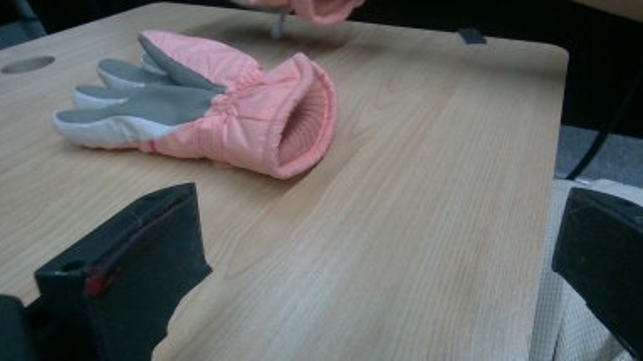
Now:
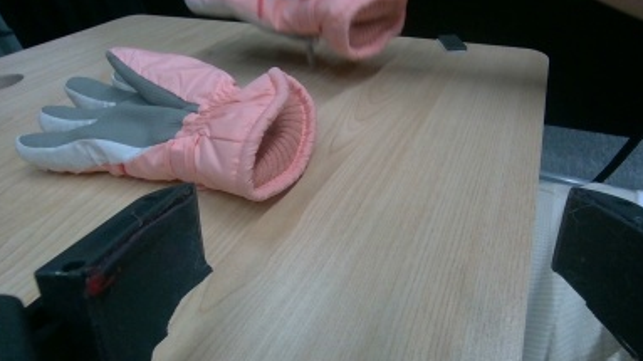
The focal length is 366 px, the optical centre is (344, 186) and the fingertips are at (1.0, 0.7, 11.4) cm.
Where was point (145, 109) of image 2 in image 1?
[174, 90]
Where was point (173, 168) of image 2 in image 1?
[201, 146]
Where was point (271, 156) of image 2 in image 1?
[294, 138]
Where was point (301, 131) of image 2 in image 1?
[323, 115]
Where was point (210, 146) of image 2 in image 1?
[238, 125]
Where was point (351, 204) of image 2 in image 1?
[370, 185]
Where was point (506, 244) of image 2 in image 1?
[520, 227]
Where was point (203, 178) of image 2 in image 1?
[230, 156]
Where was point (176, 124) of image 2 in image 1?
[204, 104]
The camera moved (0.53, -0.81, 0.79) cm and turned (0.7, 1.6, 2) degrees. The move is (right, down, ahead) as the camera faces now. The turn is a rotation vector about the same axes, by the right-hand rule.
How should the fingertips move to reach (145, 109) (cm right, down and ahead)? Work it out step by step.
Match in image 1: (174, 90)
Lens distortion: small
Corrected for the turn = (174, 90) rotated by (-0.7, -1.6, -2) degrees = (159, 100)
Parallax in x = 159 - 145 = 14 px
Pixels from centre = 159 - 344 = -185 px
Depth = (focal length * move right - pixels from centre * move ahead) / parallax = (366 * 0.53 - (-185) * 0.79) / 14 = (193.98 - (-146.15)) / 14 = 340.13 / 14 = 24.3 cm
Right of the camera = (x - centre x) * depth / focal length = (145 - 344) * 24.3 / 366 = -13.2 cm
Down from the camera = (y - centre y) * depth / focal length = (109 - 186) * 24.3 / 366 = -5.1 cm
From the fingertips = (right, down, depth) - fingertips = (-13.2, -5.1, 24.3) - (1.0, 0.7, 11.4) = (-14.2, -5.8, 12.9) cm
Between the fingers? no
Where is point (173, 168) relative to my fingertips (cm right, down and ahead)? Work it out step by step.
Match in image 1: (201, 146)
Lens distortion: small
Corrected for the turn = (201, 146) rotated by (-0.7, -1.6, -2) degrees = (188, 155)
Parallax in x = 188 - 173 = 15 px
Pixels from centre = 188 - 344 = -156 px
Depth = (focal length * move right - pixels from centre * move ahead) / parallax = (366 * 0.53 - (-156) * 0.79) / 15 = (193.98 - (-123.24)) / 15 = 317.22 / 15 = 21.1 cm
Right of the camera = (x - centre x) * depth / focal length = (173 - 344) * 21.1 / 366 = -9.9 cm
Down from the camera = (y - centre y) * depth / focal length = (168 - 186) * 21.1 / 366 = -1.0 cm
From the fingertips = (right, down, depth) - fingertips = (-9.9, -1.0, 21.1) - (1.0, 0.7, 11.4) = (-10.9, -1.7, 9.7) cm
Between the fingers? no
